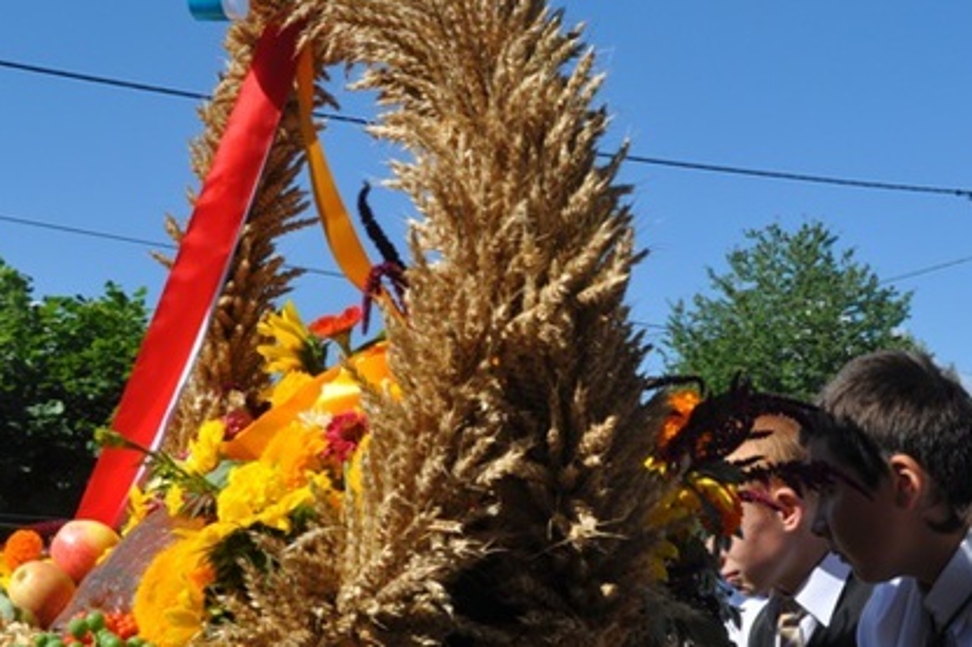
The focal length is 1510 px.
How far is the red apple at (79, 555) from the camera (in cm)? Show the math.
Endpoints: (106, 524), (63, 571)
Real span ≈ 8.9 cm
Apparent span = sqrt((106 - 63)^2 + (571 - 524)^2) = 64 px
Depth = focal length * real span / apparent span = 1510 * 8.9 / 64 = 210.0 cm
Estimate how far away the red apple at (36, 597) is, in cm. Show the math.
Endpoints: (16, 567), (61, 612)
Real span ≈ 8.5 cm
Apparent span = sqrt((61 - 16)^2 + (612 - 567)^2) = 64 px
Depth = focal length * real span / apparent span = 1510 * 8.5 / 64 = 200.5 cm
